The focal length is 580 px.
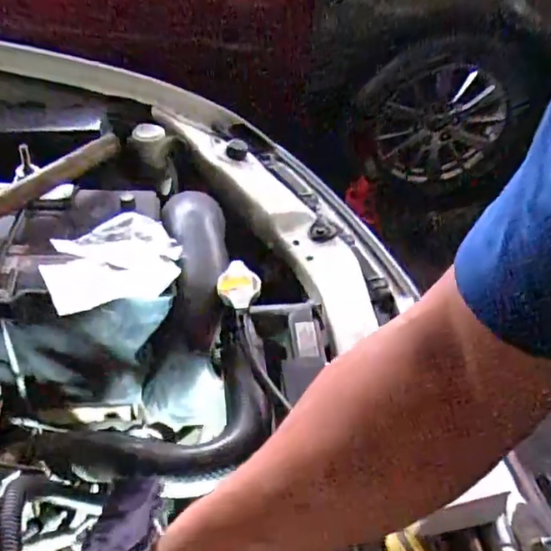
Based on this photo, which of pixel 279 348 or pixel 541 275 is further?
pixel 279 348

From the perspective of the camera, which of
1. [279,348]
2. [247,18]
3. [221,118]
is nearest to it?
[279,348]

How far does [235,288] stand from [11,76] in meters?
0.492

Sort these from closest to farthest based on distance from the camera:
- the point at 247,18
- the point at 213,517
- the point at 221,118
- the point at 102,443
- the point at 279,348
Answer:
1. the point at 213,517
2. the point at 102,443
3. the point at 279,348
4. the point at 247,18
5. the point at 221,118

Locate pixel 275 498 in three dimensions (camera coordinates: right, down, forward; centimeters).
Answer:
(0.0, 14.4, 36.6)

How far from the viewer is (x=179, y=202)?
70.0 centimetres

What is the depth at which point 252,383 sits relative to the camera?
0.527 meters

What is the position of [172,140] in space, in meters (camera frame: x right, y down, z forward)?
(-0.144, -0.186, 0.806)

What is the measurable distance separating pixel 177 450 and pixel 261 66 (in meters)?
0.528

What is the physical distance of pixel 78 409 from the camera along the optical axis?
70.3 centimetres

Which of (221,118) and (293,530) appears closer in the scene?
(293,530)

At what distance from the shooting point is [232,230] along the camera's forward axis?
70.8cm

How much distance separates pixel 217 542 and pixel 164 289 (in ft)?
0.837

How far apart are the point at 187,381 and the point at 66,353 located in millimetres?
147

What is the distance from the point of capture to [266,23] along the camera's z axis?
702 mm

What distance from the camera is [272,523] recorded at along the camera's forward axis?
366mm

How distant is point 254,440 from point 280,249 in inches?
11.01

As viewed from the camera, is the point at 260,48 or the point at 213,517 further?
the point at 260,48

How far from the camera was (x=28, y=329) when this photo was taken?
0.573 meters

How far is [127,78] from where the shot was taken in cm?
82.7

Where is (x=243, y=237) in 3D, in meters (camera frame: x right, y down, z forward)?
(-0.039, -0.045, 0.705)

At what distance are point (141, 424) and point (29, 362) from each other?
0.178 metres

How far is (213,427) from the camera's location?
0.596m
